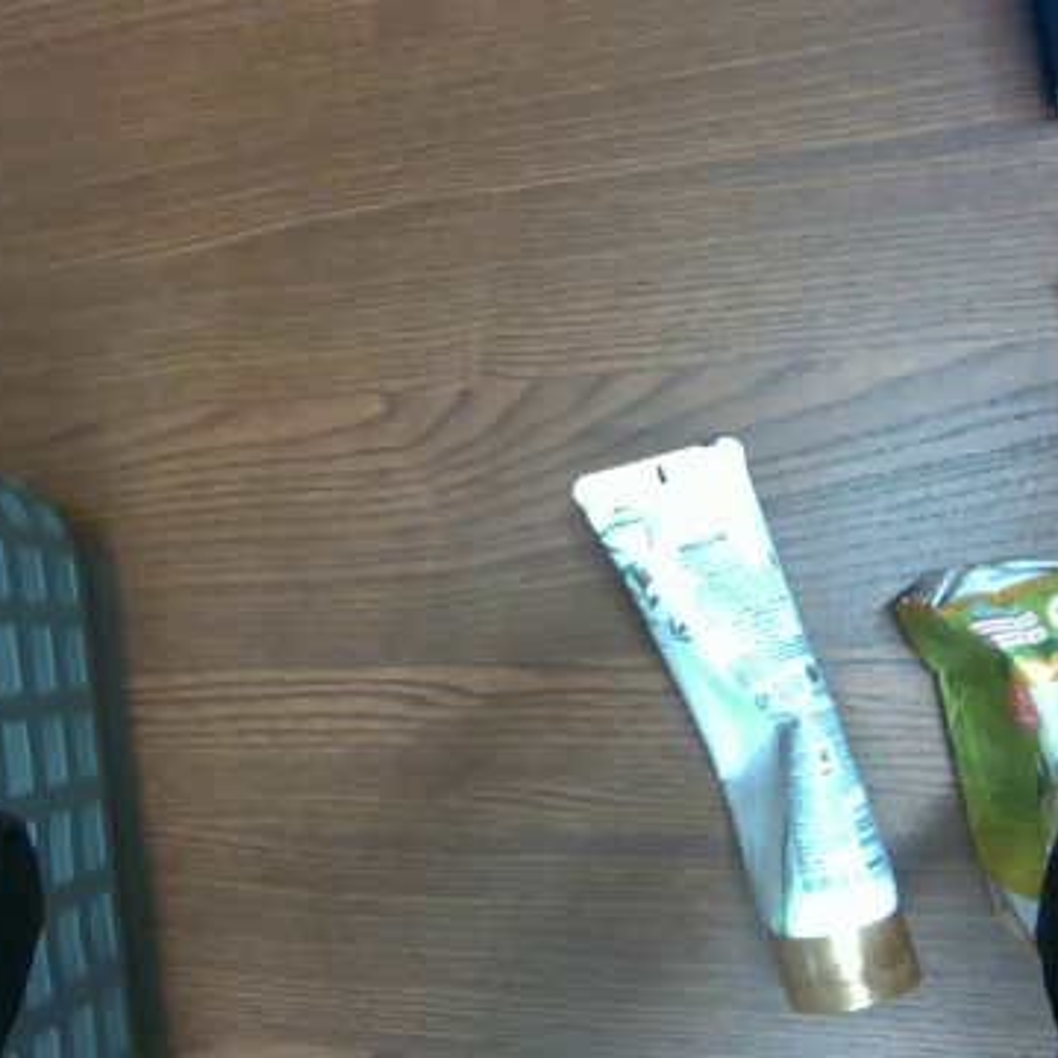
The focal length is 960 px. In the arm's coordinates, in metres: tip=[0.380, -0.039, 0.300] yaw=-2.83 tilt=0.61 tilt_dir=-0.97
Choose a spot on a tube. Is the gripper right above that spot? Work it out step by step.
Tube: pixel (674, 509)
Spot straight below the gripper: (665, 707)
Gap right in the picture ≈ 0.005 m
Gap up in the picture ≈ 0.077 m
Picture right, in the arm's axes = (cos(yaw), sin(yaw)) = (cos(-2.83), sin(-2.83)) = (-0.952, -0.307)
Picture up, in the arm's axes = (-sin(yaw), cos(yaw)) = (0.307, -0.952)
Move = gap right × picture right + gap up × picture up = 0.005 × (-0.952, -0.307) + 0.077 × (0.307, -0.952) = (0.019, -0.075) m
New position = tip + move = (0.380, -0.039) + (0.019, -0.075) = (0.399, -0.114) m
Distance to move = √(0.019² + (-0.075)²) = 0.077 m
Lined up (within 0.02 m)? 0.077 ≥ 0.02, so no
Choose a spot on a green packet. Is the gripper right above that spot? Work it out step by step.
Green packet: pixel (980, 612)
Spot straight below the gripper: (665, 707)
Gap right in the picture ≈ 0.108 m
Gap up in the picture ≈ 0.036 m
Picture right, in the arm's axes = (cos(yaw), sin(yaw)) = (cos(-2.83), sin(-2.83)) = (-0.952, -0.307)
Picture up, in the arm's axes = (-sin(yaw), cos(yaw)) = (0.307, -0.952)
Move = gap right × picture right + gap up × picture up = 0.108 × (-0.952, -0.307) + 0.036 × (0.307, -0.952) = (-0.092, -0.067) m
New position = tip + move = (0.380, -0.039) + (-0.092, -0.067) = (0.288, -0.106) m
Distance to move = √((-0.092)² + (-0.067)²) = 0.114 m
Lined up (within 0.02 m)? 0.114 ≥ 0.02, so no
